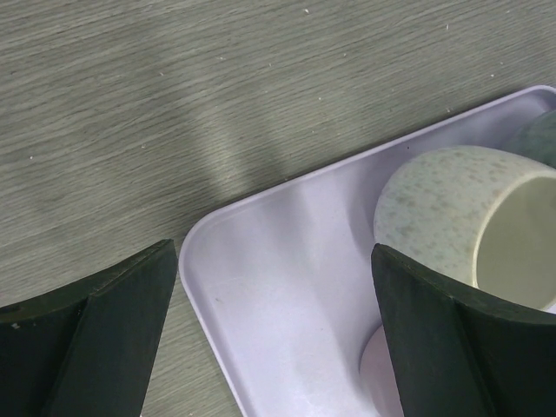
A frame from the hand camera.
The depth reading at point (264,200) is eight inches.
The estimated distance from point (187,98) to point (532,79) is ten inches.
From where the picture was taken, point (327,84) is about nine inches away.
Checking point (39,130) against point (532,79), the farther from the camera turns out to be point (532,79).
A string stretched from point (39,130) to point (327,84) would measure seven inches.
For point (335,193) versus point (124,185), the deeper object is point (335,193).
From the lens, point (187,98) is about eight inches away.
